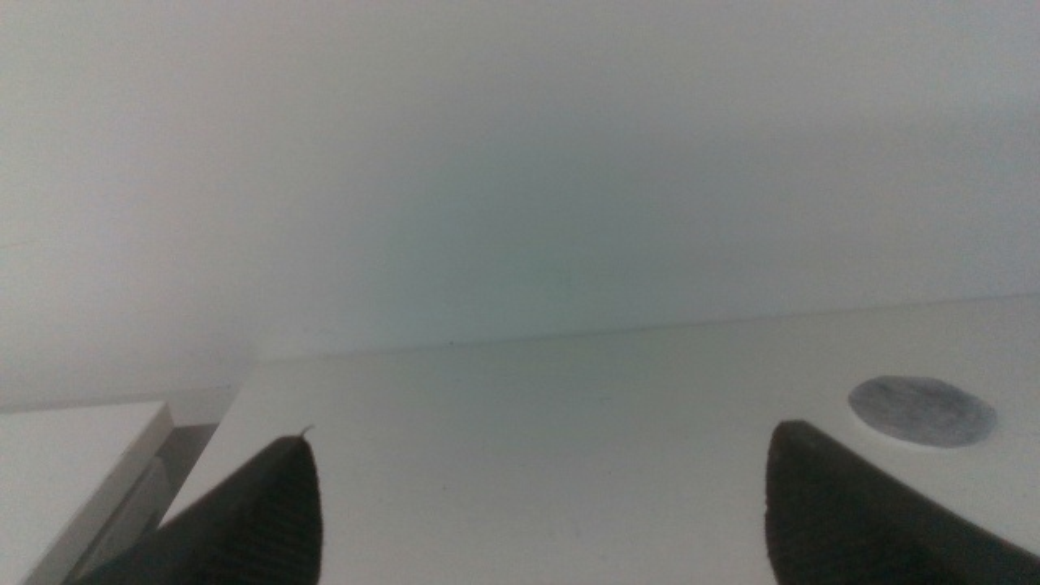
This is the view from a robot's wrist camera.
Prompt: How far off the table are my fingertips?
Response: 20.8 cm

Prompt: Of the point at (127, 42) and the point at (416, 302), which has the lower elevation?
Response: The point at (416, 302)

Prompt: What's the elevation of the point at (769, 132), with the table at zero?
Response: 16.6 cm

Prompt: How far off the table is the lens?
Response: 27.9 cm

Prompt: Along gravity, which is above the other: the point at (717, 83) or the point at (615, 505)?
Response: The point at (717, 83)

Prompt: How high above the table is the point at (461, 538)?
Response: 0.0 cm

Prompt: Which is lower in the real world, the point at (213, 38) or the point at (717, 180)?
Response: The point at (717, 180)

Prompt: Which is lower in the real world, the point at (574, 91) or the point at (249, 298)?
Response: The point at (249, 298)

